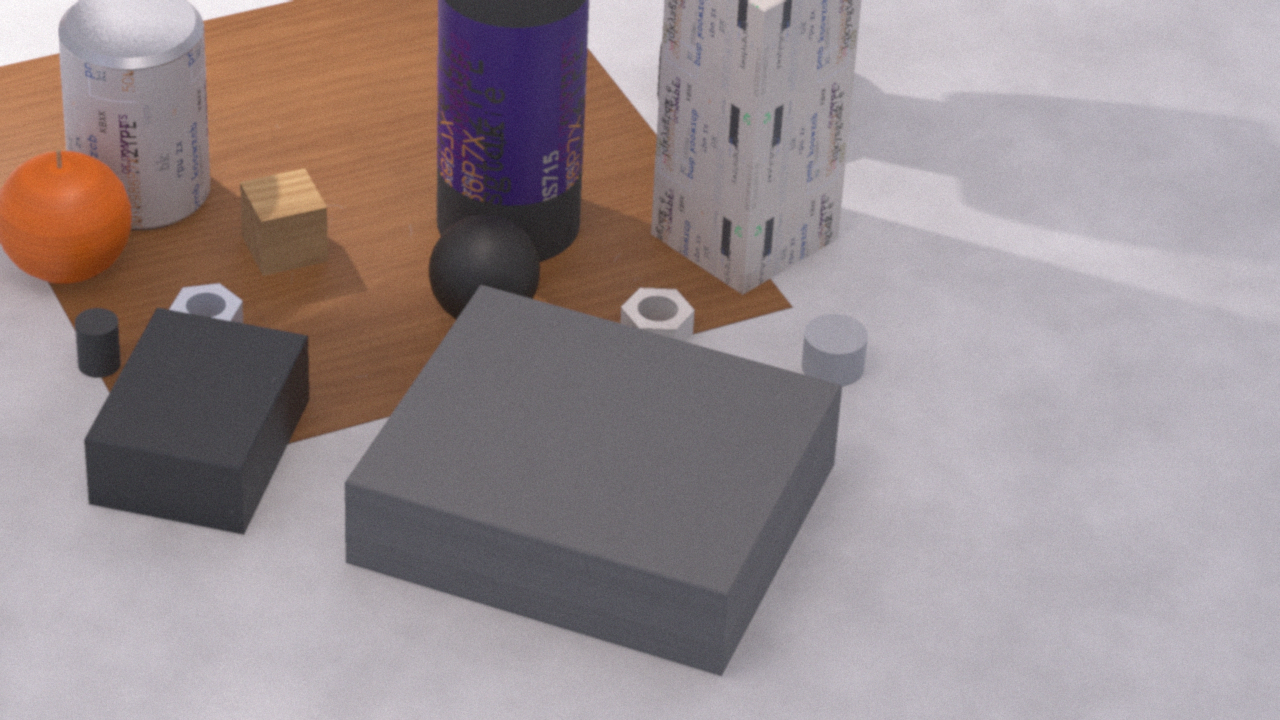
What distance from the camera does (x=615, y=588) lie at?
1.66 m

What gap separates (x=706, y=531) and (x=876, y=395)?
0.19 m

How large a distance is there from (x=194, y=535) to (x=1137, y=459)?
0.46 metres

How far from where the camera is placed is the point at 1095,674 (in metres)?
1.68

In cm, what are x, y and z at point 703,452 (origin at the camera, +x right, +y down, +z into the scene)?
(3.0, 4.3, 170.8)

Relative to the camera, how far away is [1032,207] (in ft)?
6.41

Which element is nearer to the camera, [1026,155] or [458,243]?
[458,243]

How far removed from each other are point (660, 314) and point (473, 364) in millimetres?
146

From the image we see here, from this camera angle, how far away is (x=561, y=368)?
1.75m

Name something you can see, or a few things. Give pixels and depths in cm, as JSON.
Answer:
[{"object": "can", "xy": [139, 101], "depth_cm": 184.8}, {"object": "block", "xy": [284, 222], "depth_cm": 186.4}]

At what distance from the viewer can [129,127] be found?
185.7 centimetres

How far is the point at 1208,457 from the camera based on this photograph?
180.2 cm

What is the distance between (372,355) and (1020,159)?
39.0 centimetres

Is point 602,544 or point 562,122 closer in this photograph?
point 602,544

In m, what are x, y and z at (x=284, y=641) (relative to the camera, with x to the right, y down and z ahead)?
(-0.164, 0.129, 1.674)

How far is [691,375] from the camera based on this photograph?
1.75 metres

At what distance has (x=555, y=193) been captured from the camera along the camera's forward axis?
1.88 m
